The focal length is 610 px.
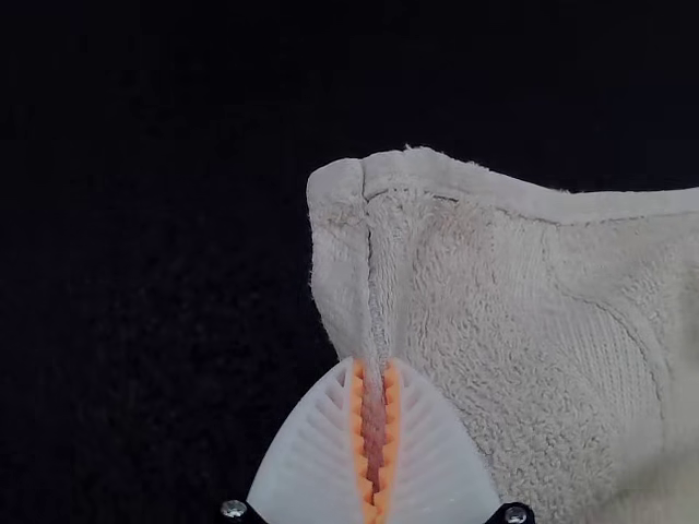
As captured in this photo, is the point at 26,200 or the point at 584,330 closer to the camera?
the point at 584,330

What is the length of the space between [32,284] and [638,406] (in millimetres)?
212

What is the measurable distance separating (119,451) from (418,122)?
180 mm

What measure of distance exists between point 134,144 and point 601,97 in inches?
9.06

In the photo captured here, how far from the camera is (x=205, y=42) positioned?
0.846 ft

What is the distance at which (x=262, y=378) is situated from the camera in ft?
0.635

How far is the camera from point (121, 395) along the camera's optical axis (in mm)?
181

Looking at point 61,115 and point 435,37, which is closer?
point 61,115

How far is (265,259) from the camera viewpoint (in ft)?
0.699

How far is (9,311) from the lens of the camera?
18.5cm

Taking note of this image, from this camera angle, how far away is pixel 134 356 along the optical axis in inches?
7.41

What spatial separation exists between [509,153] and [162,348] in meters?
0.165

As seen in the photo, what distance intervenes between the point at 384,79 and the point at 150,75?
10.9 cm

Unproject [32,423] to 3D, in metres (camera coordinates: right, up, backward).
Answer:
(-0.122, -0.052, -0.169)

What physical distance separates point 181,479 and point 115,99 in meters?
0.166

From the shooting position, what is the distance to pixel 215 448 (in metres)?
0.180

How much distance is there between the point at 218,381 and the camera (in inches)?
7.49

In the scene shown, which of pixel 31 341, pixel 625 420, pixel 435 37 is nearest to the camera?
pixel 625 420

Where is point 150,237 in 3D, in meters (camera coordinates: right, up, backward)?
(-0.086, 0.013, -0.209)

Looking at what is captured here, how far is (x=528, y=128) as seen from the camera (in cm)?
26.5

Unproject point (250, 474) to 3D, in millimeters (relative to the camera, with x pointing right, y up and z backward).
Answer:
(-42, -64, -178)

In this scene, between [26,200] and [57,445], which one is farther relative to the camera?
[26,200]

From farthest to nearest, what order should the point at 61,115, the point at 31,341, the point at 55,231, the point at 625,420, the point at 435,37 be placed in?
the point at 435,37, the point at 61,115, the point at 55,231, the point at 31,341, the point at 625,420
